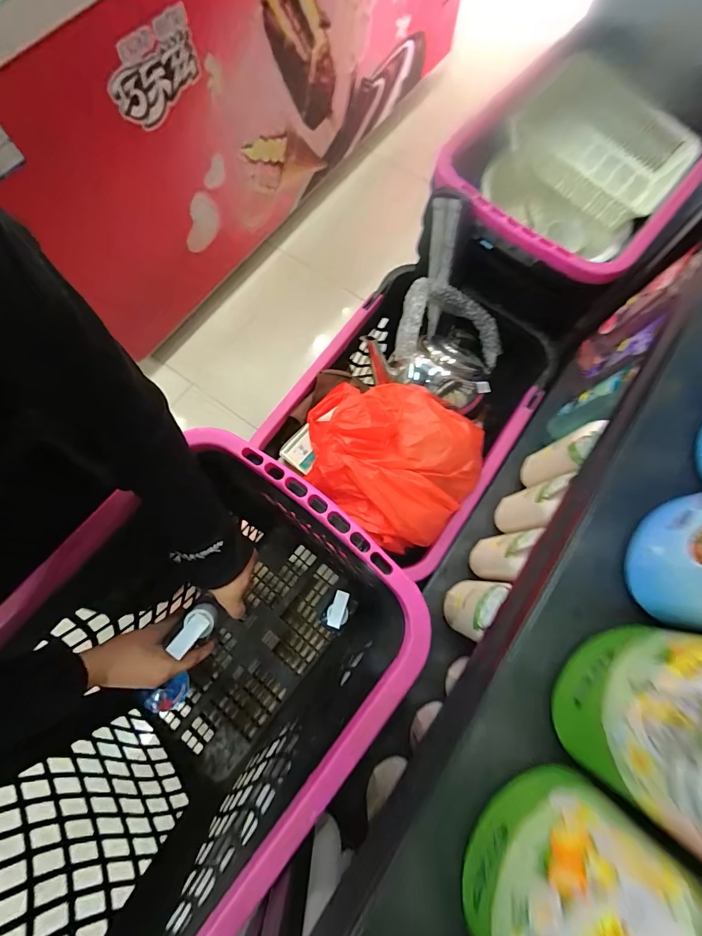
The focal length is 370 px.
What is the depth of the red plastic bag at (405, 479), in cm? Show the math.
Endpoints: (306, 474), (480, 473)
Actual size ≈ 28.6 cm
Apparent size = √((480 - 306)² + (474 - 473)²) = 174 px
Depth = focal length × actual size / apparent size = 370 × 28.6 / 174 = 60.8 cm
